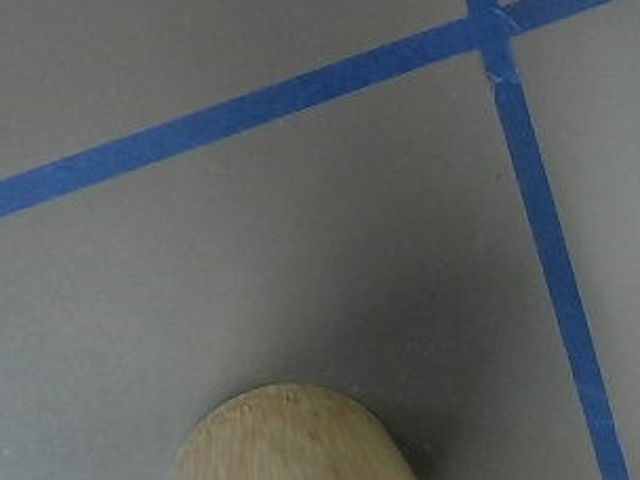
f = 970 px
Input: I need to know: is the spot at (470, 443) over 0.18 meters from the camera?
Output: Yes.
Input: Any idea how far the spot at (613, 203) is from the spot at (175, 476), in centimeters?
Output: 16.7 centimeters.
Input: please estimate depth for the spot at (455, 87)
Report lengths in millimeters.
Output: 306 millimeters.
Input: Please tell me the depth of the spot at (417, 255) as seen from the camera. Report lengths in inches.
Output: 12.4 inches.
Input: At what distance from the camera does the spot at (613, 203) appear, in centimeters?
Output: 31.9 centimeters.
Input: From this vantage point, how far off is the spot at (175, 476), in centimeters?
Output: 30.1 centimeters.
